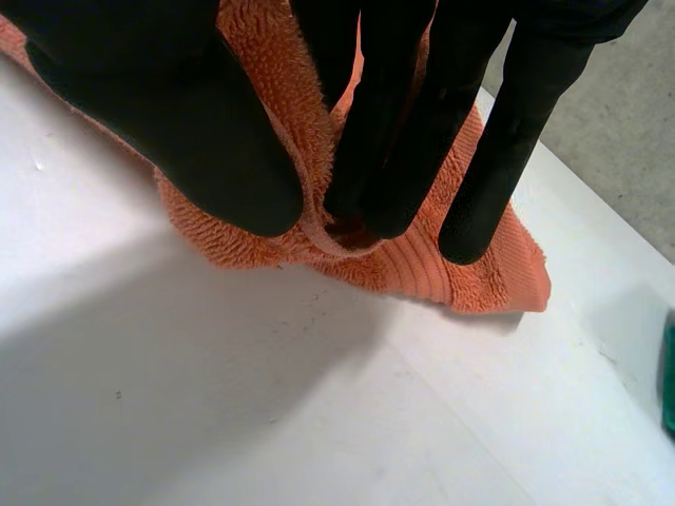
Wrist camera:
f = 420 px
**Need depth of the surface at (x=468, y=433) from the camera. In meters, please.**
0.186m

**Find the distance between the surface at (x=575, y=394) and the camera. In meters, please.**
0.244m

**Compute the depth of the surface at (x=353, y=420) in camera coordinates. In meters, please.**
0.163m

**Which is closest to the camera between the surface at (x=360, y=269) and the surface at (x=170, y=247)?**
the surface at (x=170, y=247)

**Say the depth of the surface at (x=121, y=280). In meters, please.**
0.150m

**I want to know how far the surface at (x=593, y=450) is from the camera. In meters, please.**
0.222m

